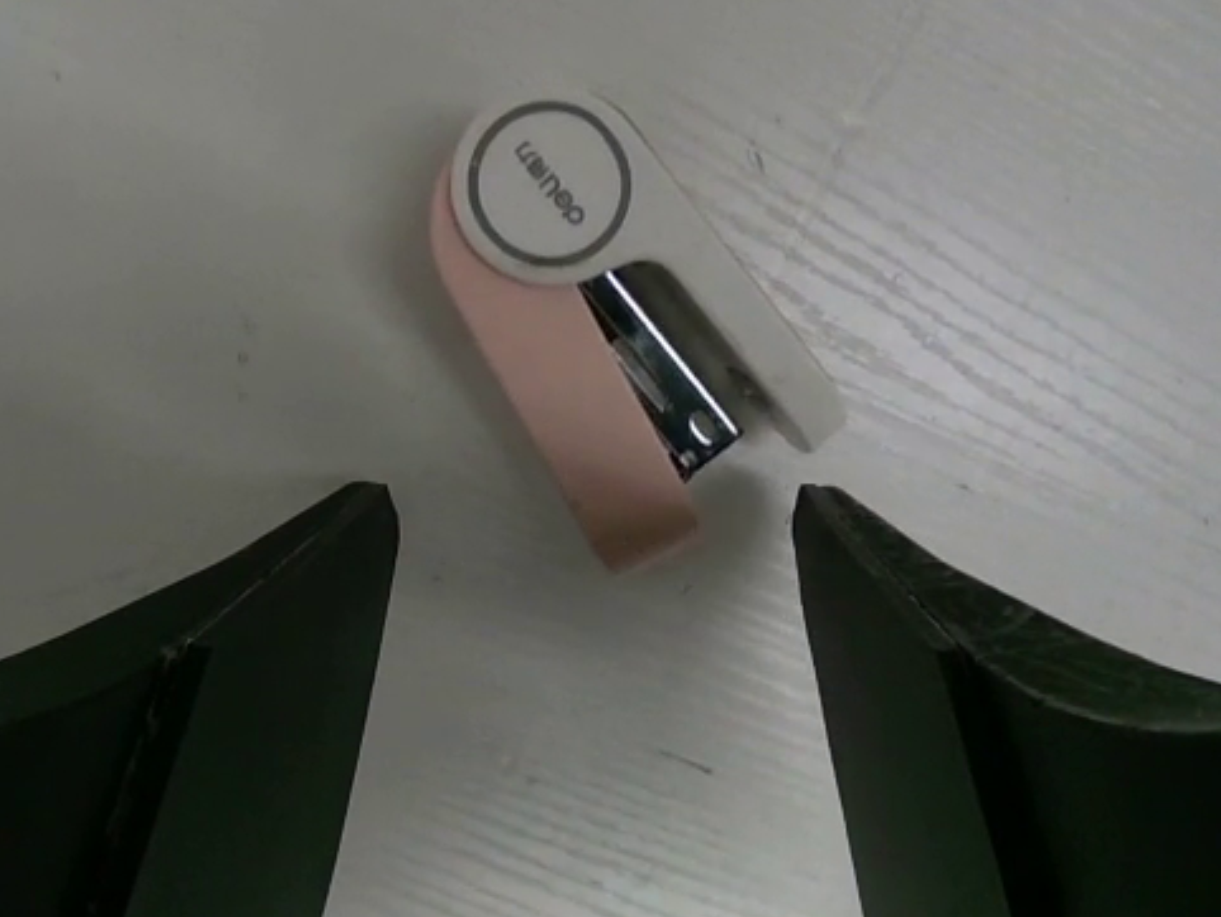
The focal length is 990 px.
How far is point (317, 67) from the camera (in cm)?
14.8
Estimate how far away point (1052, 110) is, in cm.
16.2
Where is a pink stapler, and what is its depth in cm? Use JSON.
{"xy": [626, 333], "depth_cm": 14.5}
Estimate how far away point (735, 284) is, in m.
0.139
